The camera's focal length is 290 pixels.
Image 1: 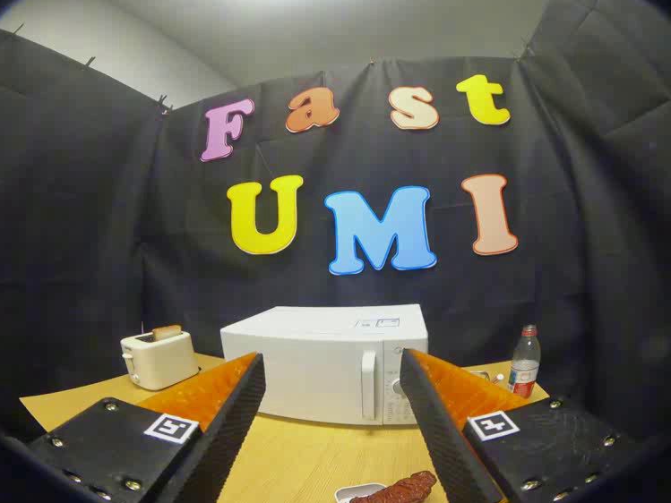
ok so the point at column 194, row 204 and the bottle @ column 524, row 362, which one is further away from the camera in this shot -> point at column 194, row 204
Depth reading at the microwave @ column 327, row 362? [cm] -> 47.6
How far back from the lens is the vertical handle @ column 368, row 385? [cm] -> 44.6
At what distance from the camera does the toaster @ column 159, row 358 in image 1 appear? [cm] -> 63.2
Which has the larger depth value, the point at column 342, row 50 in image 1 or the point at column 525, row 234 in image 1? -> point at column 342, row 50 in image 1
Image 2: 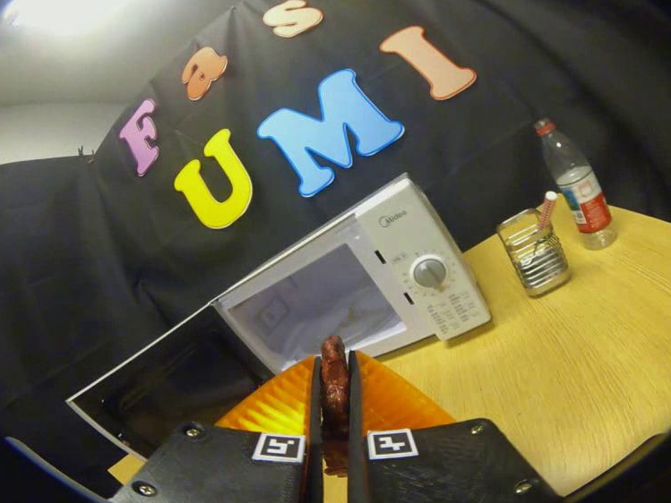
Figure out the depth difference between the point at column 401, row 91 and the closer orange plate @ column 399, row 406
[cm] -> 57.8
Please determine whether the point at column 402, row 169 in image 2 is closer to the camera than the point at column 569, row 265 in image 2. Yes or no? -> No.
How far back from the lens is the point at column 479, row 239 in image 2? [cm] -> 70.3
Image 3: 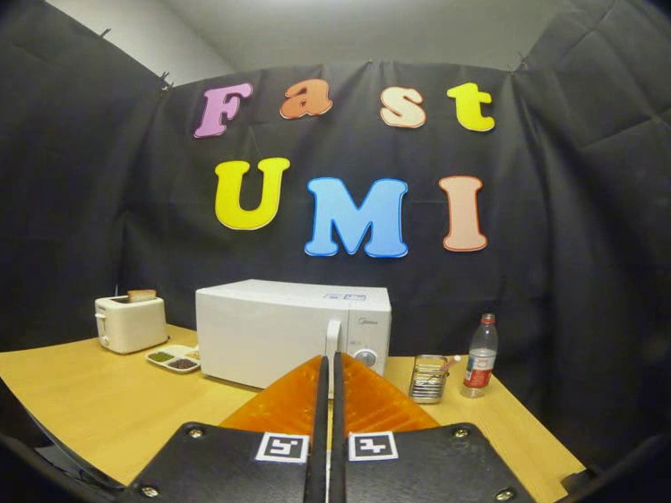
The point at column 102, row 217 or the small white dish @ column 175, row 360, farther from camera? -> point at column 102, row 217
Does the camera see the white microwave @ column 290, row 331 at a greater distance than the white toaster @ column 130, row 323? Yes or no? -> No.
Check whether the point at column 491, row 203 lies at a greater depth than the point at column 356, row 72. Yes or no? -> No.
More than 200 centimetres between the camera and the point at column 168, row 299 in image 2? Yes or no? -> No.
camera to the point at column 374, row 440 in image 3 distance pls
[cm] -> 6.6
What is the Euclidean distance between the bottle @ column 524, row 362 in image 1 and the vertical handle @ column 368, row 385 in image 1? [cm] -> 29.5
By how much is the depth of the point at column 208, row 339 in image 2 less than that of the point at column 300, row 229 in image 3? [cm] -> 57.5
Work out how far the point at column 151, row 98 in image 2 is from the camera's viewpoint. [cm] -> 91.0
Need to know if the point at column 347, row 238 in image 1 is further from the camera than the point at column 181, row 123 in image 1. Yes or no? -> No.
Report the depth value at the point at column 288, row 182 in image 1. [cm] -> 102.5
